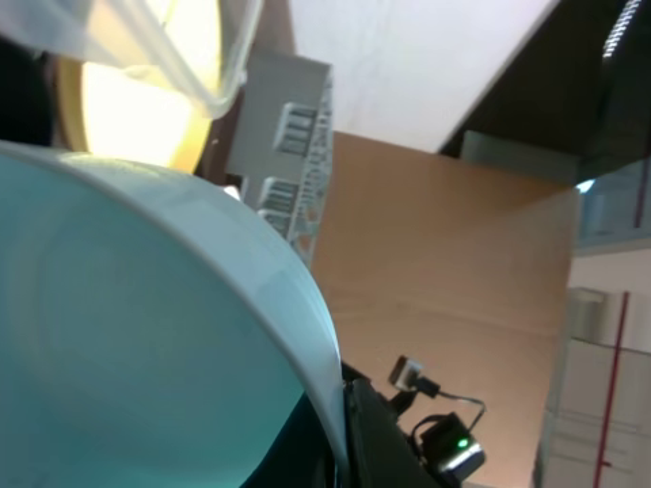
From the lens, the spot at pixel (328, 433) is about 3 inches away.
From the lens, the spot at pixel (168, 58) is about 5 inches away.
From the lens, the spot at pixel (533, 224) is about 45 inches away.
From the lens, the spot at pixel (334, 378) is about 3 inches away.
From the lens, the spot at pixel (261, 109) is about 21 inches away.
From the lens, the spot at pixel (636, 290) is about 93 inches away.
